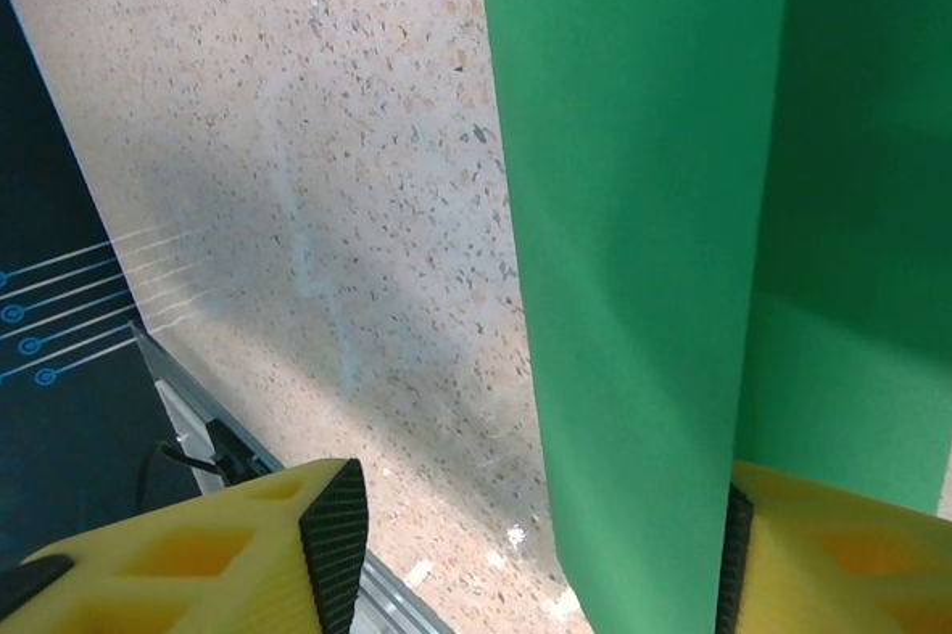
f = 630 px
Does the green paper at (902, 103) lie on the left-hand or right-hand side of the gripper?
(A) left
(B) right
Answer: B
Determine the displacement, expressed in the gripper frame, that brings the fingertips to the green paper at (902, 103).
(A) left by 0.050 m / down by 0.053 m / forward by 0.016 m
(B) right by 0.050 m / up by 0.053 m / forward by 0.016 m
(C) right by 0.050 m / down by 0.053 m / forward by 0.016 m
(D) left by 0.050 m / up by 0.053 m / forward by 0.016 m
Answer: B
